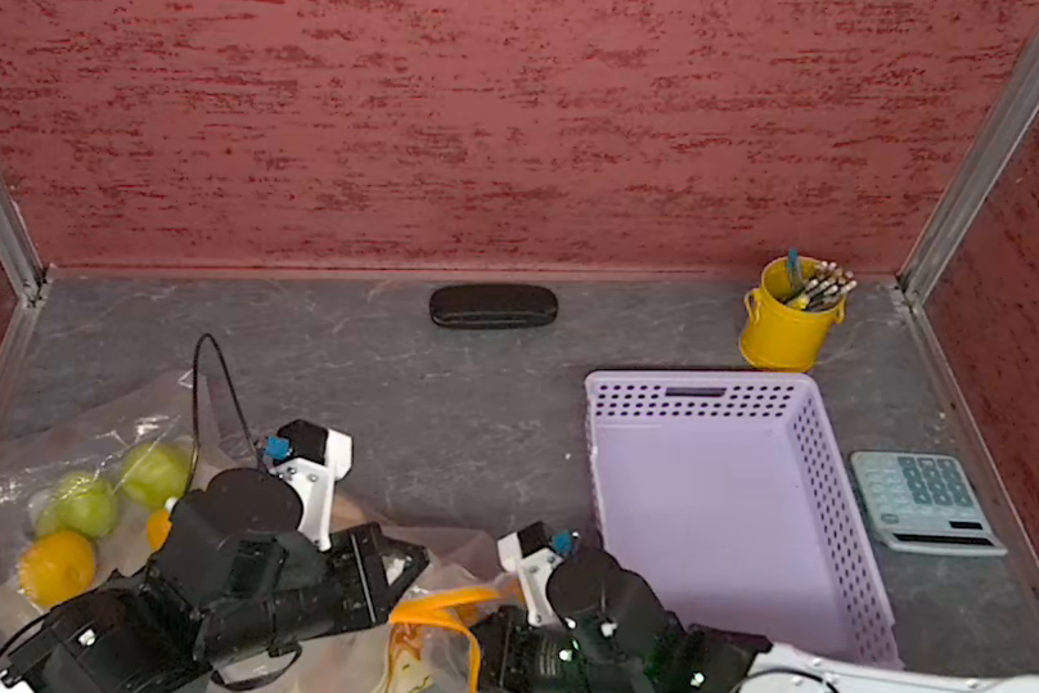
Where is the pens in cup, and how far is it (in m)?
(813, 284), 0.997 m
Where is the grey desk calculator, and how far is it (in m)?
(917, 503), 1.001 m
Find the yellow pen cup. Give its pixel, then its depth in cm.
(786, 322), 107.5 cm
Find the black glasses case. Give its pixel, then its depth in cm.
(466, 302), 118.1 cm
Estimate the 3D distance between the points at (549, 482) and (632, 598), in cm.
39.7
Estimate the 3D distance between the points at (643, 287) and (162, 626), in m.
0.857
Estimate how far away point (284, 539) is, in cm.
52.7
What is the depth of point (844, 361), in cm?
114.8
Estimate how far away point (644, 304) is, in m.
1.211
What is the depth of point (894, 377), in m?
1.144
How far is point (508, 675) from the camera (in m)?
0.704
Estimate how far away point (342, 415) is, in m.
1.091
